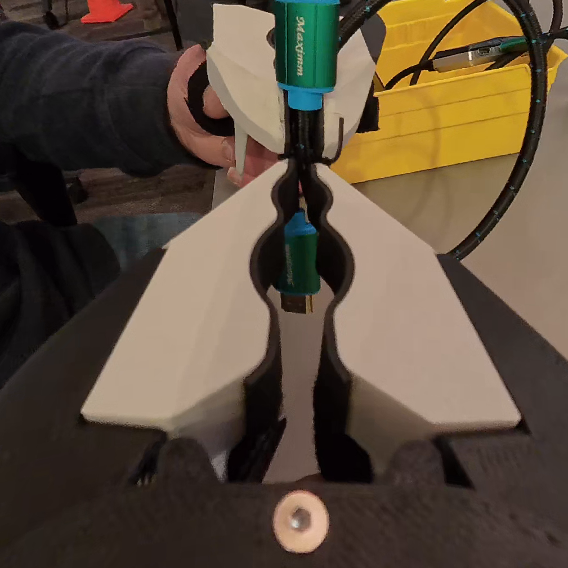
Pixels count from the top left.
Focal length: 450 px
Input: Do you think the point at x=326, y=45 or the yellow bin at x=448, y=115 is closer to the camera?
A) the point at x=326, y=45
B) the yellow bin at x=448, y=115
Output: A
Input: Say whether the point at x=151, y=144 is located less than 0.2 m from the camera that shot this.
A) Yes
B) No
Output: B
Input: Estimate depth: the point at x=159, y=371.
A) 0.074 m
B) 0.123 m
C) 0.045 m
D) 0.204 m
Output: A
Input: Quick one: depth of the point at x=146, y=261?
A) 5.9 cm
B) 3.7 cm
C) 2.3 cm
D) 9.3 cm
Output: D
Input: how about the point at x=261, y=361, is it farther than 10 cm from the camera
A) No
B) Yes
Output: A
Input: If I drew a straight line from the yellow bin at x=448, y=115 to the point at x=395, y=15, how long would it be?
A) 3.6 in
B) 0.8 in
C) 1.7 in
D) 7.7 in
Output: D
